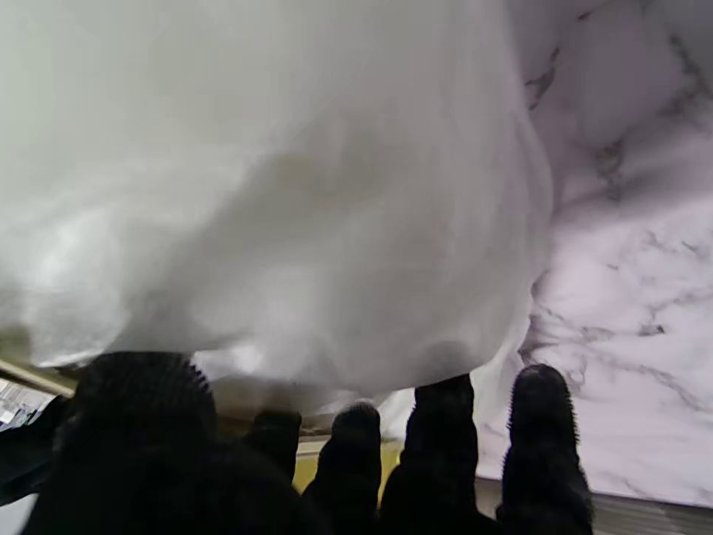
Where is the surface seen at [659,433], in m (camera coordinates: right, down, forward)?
(0.213, 0.117, 0.294)

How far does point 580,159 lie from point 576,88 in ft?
0.092

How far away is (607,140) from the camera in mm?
150

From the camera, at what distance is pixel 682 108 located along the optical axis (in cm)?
13.6

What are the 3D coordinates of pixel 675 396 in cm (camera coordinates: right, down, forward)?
(19.3, 7.8, 25.4)

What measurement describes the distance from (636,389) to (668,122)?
0.188 m

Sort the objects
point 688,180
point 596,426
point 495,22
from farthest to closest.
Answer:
point 596,426 → point 688,180 → point 495,22

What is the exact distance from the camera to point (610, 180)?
6.33 inches

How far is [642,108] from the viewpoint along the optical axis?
0.139 m

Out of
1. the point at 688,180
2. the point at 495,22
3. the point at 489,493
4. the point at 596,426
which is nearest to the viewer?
the point at 495,22

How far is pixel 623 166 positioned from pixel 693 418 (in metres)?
0.211

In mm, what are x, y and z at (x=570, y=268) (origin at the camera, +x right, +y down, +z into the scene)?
(102, 1, 201)

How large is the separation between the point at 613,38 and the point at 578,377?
21.1cm

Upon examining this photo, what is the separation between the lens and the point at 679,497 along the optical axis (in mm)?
368

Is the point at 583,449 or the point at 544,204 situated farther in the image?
the point at 583,449

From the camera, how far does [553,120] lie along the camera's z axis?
150 millimetres

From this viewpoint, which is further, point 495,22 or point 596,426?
point 596,426

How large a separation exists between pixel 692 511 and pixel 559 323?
31.7cm

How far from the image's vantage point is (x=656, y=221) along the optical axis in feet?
0.553

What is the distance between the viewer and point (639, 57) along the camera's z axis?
0.128 meters

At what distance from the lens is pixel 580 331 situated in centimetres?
23.4

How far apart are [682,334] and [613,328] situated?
29mm
